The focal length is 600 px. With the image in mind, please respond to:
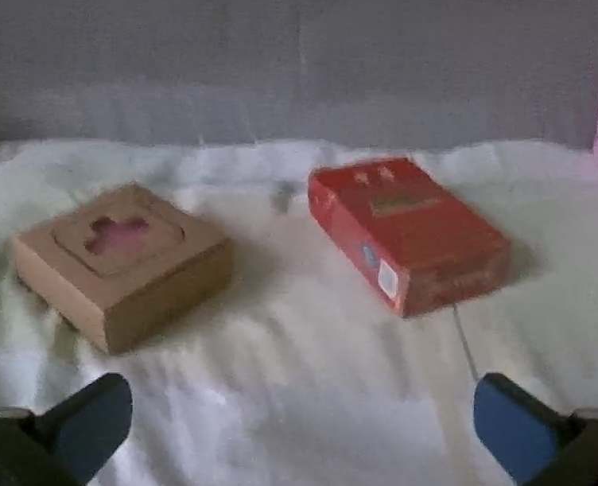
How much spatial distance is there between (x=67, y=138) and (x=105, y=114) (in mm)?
36

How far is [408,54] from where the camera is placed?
1.290 ft

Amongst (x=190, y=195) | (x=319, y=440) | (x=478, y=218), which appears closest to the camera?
(x=319, y=440)

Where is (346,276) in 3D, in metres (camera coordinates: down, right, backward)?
(0.014, 0.020, -0.251)

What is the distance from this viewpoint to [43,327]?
0.685 ft

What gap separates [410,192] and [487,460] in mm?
135

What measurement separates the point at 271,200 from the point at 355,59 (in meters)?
0.149

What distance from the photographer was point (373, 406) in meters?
0.187

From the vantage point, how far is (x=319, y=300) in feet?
0.777

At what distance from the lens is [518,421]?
10.9 centimetres

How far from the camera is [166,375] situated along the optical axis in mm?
195

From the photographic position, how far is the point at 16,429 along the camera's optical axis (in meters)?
0.087

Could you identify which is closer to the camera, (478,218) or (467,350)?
(467,350)

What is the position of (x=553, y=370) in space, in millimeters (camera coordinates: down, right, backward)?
(46, 93, -201)

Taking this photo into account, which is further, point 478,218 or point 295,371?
point 478,218

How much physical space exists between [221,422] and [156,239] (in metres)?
0.081

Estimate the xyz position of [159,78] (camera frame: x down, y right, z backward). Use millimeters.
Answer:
(-115, -97, -398)

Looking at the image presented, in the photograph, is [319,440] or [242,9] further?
[242,9]

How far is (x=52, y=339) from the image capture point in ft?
0.667

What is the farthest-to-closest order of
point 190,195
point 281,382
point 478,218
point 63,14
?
1. point 63,14
2. point 190,195
3. point 478,218
4. point 281,382

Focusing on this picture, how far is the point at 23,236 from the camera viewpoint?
22.4 cm

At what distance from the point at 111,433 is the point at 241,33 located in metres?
0.322

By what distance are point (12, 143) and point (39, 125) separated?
1.38 inches
